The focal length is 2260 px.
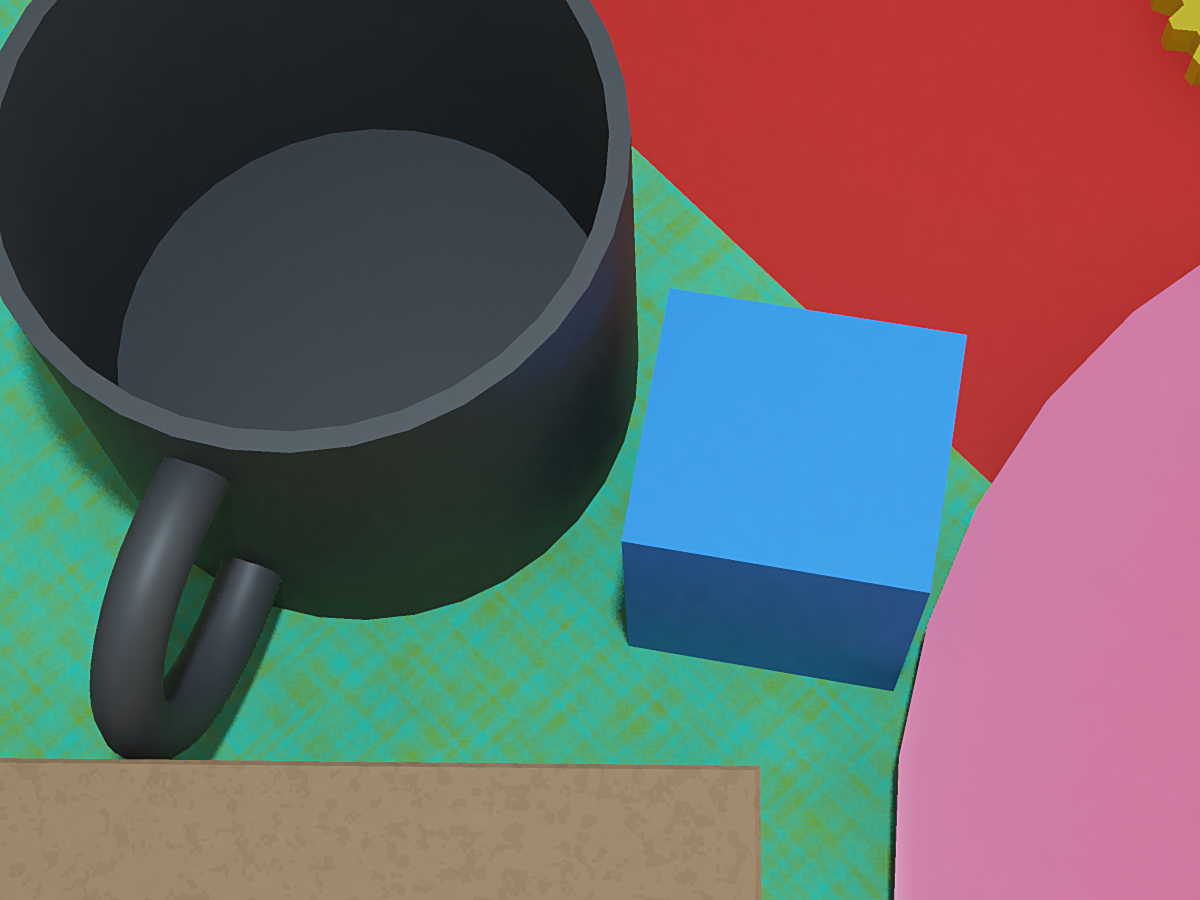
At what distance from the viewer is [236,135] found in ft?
1.259

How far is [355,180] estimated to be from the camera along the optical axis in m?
0.392

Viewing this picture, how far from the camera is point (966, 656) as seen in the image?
0.347 meters

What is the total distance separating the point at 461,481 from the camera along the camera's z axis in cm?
32.0

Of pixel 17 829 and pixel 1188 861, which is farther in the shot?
pixel 1188 861

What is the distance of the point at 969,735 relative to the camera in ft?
1.127

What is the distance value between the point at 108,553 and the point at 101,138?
0.228 feet

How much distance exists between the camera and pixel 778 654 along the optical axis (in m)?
0.354

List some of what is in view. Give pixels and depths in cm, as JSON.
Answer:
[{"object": "block", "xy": [789, 488], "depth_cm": 31.6}]

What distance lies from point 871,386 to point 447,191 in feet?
0.333

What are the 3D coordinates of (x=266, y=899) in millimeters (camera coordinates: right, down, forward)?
(-44, 60, 300)

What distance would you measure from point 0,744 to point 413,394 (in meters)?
0.087

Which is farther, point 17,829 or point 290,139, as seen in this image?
point 290,139

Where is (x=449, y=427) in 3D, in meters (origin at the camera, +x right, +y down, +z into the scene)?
(-0.020, -0.003, 0.301)

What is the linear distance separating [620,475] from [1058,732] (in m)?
0.083

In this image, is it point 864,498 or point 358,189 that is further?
point 358,189

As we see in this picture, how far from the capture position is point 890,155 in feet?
1.304

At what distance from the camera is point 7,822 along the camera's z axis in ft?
0.999
